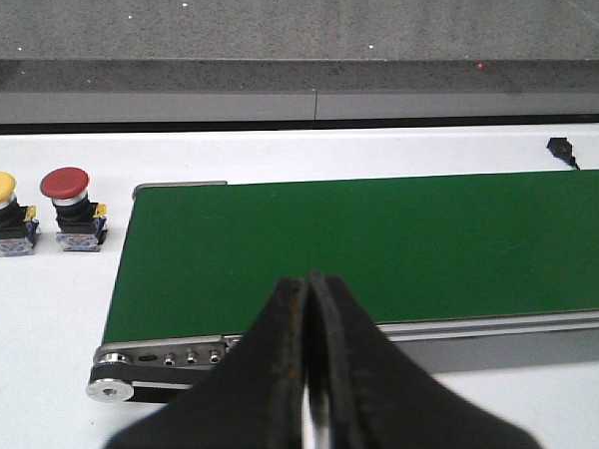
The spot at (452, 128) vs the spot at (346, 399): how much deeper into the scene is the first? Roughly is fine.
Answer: About 550 mm.
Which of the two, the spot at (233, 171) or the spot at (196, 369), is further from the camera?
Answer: The spot at (233, 171).
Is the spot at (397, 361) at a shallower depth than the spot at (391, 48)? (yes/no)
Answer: Yes.
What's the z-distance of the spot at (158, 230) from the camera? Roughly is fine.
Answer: About 386 mm.
